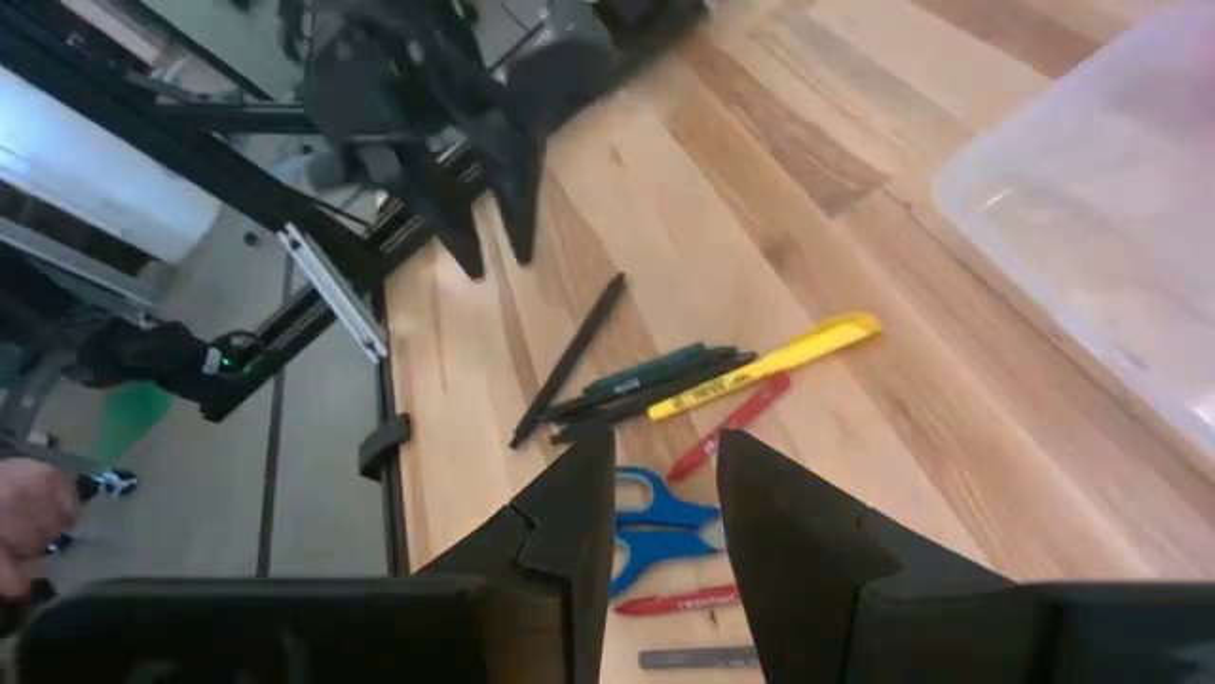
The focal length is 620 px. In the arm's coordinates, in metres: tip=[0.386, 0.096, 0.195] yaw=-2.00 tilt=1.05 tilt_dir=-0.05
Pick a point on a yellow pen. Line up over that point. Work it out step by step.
Yellow pen: pixel (841, 331)
Going straight down, the gripper lands at: (907, 622)
Error right in the picture ≈ 0.003 m
Error up in the picture ≈ 0.139 m
Picture right, in the arm's axes = (cos(yaw), sin(yaw)) = (cos(-2.00), sin(-2.00)) = (-0.416, -0.909)
Picture up, in the arm's axes = (-sin(yaw), cos(yaw)) = (0.909, -0.416)
Move = error right · picture right + error up · picture up = 0.003 · (-0.416, -0.909) + 0.139 · (0.909, -0.416) = (0.125, -0.061) m
Target = tip + move = (0.386, 0.096) + (0.125, -0.061) = (0.511, 0.035) m
Distance to move = √(0.125² + (-0.061)²) = 0.139 m
Lined up before the move (within 0.02 m)? 0.139 ≥ 0.02, so no
